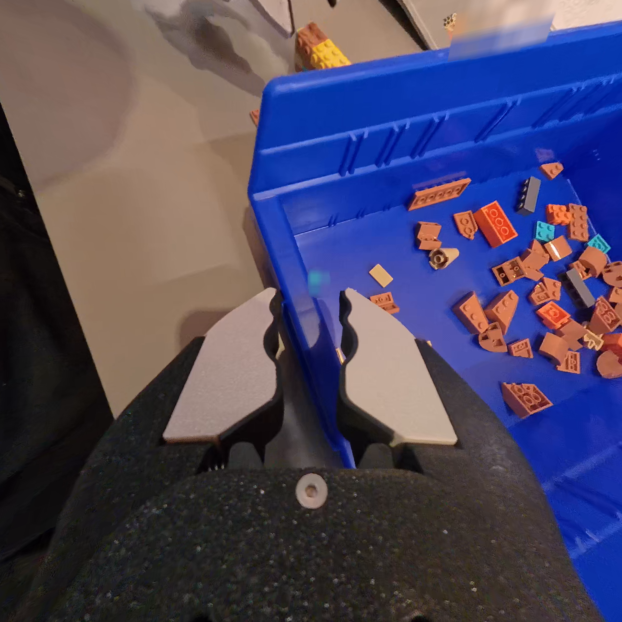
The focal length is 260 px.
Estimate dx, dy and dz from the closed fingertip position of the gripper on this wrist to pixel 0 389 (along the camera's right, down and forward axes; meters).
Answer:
(-0.185, 0.056, 0.012)

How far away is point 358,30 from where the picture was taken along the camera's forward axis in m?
0.233

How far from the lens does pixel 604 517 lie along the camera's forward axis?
12.2cm

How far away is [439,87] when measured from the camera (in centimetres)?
11.5

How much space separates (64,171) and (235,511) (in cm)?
24.2

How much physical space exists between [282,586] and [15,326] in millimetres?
217

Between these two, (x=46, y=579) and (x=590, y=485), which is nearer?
(x=46, y=579)

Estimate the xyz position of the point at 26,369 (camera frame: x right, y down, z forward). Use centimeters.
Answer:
(-18.0, 3.7, 16.5)

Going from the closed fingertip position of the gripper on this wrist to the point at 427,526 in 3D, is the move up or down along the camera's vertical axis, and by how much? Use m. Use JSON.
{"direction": "down", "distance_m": 0.047}

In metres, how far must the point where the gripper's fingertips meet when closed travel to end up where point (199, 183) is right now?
0.125

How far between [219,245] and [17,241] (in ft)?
0.403

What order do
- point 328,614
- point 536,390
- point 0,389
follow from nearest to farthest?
point 328,614 → point 0,389 → point 536,390

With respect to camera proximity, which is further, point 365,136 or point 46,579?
point 365,136

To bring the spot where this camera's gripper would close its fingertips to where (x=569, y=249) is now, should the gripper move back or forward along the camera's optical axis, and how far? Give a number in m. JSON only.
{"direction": "forward", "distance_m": 0.069}

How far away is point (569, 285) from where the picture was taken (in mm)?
212

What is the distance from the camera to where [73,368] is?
18.4cm

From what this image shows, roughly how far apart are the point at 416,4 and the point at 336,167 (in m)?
0.233

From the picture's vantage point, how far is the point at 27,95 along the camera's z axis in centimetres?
18.3

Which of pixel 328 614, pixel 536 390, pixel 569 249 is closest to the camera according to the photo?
pixel 328 614

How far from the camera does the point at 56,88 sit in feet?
0.614

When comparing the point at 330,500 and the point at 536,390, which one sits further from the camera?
the point at 536,390

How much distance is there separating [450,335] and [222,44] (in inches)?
11.56

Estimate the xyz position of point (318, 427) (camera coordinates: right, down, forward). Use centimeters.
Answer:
(0.5, 7.7, 17.4)

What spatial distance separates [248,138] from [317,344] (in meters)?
0.173

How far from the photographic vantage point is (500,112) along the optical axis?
144 mm

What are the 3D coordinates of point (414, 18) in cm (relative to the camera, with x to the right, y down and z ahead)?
(9.1, -25.8, 23.0)

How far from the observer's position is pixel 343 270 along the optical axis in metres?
0.188
